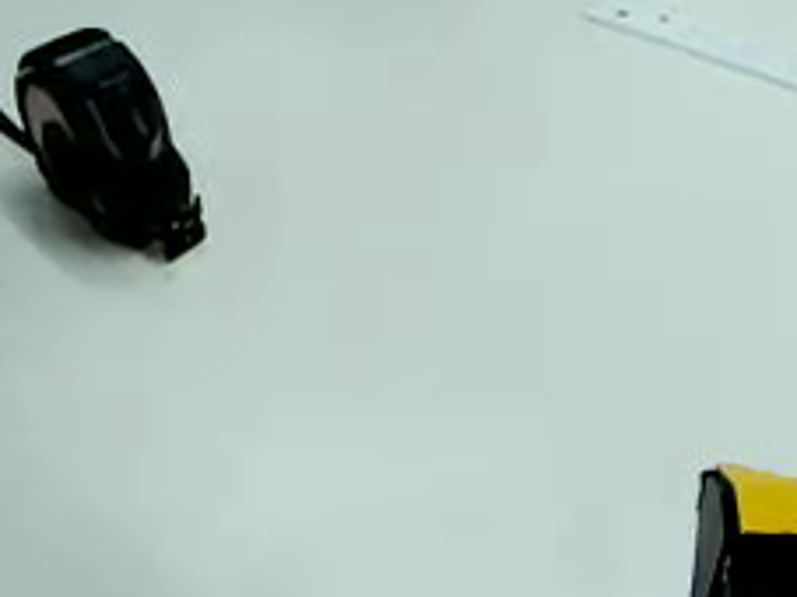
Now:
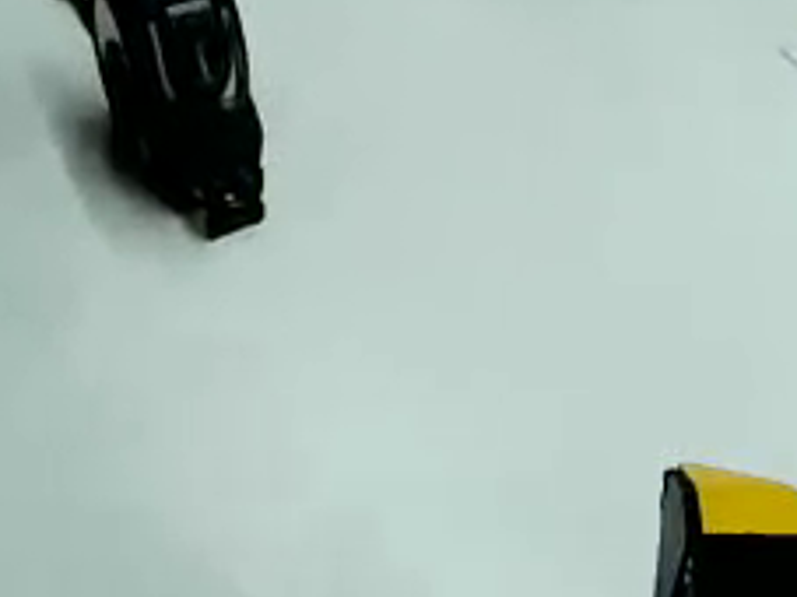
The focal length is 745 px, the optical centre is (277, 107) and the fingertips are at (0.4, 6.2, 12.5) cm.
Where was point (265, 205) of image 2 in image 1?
[205, 226]
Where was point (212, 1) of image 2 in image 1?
[130, 73]
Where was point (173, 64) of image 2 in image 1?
[114, 129]
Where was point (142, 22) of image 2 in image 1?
[80, 100]
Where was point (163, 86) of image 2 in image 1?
[109, 148]
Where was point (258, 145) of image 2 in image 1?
[187, 181]
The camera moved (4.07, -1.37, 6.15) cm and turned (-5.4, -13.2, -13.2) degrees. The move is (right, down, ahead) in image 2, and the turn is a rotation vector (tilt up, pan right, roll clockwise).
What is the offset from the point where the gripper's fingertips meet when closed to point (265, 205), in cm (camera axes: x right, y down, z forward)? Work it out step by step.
Match in image 1: (205, 226)
Lens distortion: small
Corrected for the turn = (205, 226) rotated by (5.4, 13.2, 13.2) degrees = (359, 156)
Disparity in x = 359 − 265 = 94 px
Pixels from centre = 359 − 277 = 82 px
Depth = (focal length × move right − pixels from centre × move ahead) ÷ disparity = (745 × 4.07 − 82 × 6.15) ÷ 94 = (3032.15 − 504.3) ÷ 94 = 2527.85 ÷ 94 = 26.9 cm
Right of the camera = (x − centre x) × depth ÷ focal length = (265 − 277) × 26.9 ÷ 745 = -0.4 cm
Down from the camera = (y − centre y) × depth ÷ focal length = (205 − 107) × 26.9 ÷ 745 = 3.5 cm
From the fingertips = (right, down, depth) − fingertips = (-0.4, 3.5, 26.9) − (0.4, 6.2, 12.5) = (-0.8, -2.7, 14.4) cm
Between the fingers? no
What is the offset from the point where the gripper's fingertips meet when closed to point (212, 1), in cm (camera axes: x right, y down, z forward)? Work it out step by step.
Match in image 1: (130, 73)
Lens distortion: small
Corrected for the turn = (130, 73) rotated by (5.4, 13.2, 13.2) degrees = (321, -9)
Disparity in x = 321 − 212 = 109 px
Pixels from centre = 321 − 277 = 44 px
Depth = (focal length × move right − pixels from centre × move ahead) ÷ disparity = (745 × 4.07 − 44 × 6.15) ÷ 109 = (3032.15 − 270.6) ÷ 109 = 2761.55 ÷ 109 = 25.3 cm
Right of the camera = (x − centre x) × depth ÷ focal length = (212 − 277) × 25.3 ÷ 745 = -2.2 cm
Down from the camera = (y − centre y) × depth ÷ focal length = (1 − 107) × 25.3 ÷ 745 = -3.6 cm
From the fingertips = (right, down, depth) − fingertips = (-2.2, -3.6, 25.3) − (0.4, 6.2, 12.5) = (-2.6, -9.8, 12.8) cm
Between the fingers? no
